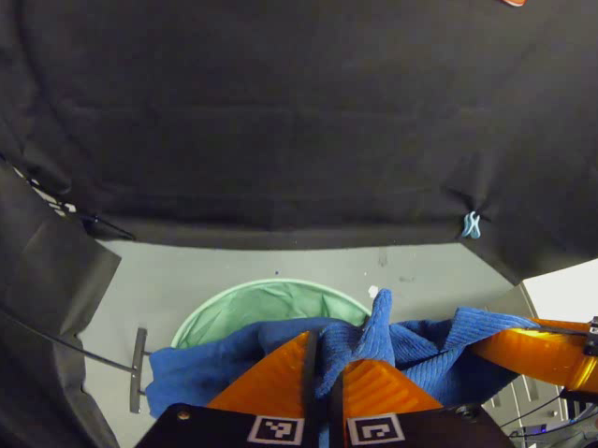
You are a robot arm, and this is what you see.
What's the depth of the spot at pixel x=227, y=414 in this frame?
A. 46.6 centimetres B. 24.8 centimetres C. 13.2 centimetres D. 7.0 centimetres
D
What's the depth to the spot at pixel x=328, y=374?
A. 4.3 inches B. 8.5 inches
A
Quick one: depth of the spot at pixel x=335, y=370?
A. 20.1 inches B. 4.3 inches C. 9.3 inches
B
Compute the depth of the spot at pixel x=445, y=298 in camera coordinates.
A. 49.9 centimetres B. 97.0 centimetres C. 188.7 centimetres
A
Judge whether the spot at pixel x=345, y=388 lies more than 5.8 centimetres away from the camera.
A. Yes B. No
A
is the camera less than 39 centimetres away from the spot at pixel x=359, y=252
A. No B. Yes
A
